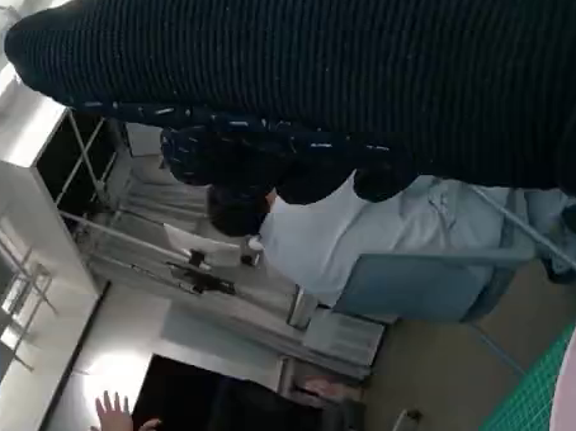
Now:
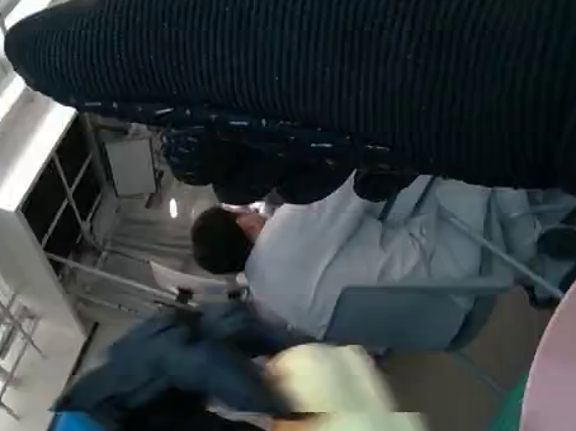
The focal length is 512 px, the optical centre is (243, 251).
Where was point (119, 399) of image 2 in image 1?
moved
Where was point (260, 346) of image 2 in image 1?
moved
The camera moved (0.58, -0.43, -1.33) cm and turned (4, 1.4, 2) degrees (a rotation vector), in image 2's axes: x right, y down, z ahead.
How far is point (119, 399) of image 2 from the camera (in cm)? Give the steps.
Match in image 1: it moved, so can't triangulate
Depth ≈ 19.7 cm
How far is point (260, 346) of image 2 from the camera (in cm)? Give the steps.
Match in image 1: it moved, so can't triangulate
Depth ≈ 20.7 cm
